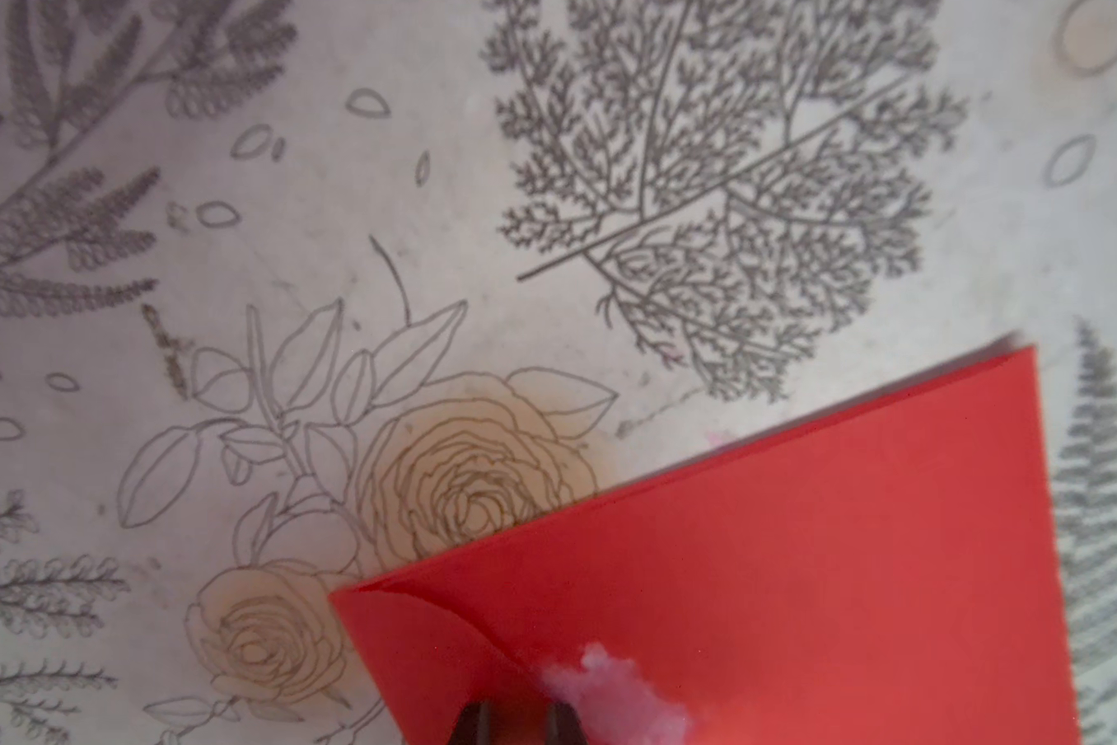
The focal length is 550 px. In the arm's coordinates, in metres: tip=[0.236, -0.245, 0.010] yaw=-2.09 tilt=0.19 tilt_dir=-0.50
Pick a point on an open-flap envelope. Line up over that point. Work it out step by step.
Open-flap envelope: pixel (794, 611)
Where the gripper would land: (531, 722)
Error right in the picture ≈ 0.042 m
Error up in the picture ≈ 0.022 m
Picture right, in the arm's axes = (cos(yaw), sin(yaw)) = (cos(-2.09), sin(-2.09)) = (-0.496, -0.868)
Picture up, in the arm's axes = (-sin(yaw), cos(yaw)) = (0.868, -0.496)
Move = error right × picture right + error up × picture up = 0.042 × (-0.496, -0.868) + 0.022 × (0.868, -0.496) = (-0.002, -0.047) m
New position = tip + move = (0.236, -0.245) + (-0.002, -0.047) = (0.234, -0.292) m
Distance to move = √((-0.002)² + (-0.047)²) = 0.047 m
Lined up before moving (within 0.02 m)? 0.047 ≥ 0.02, so no
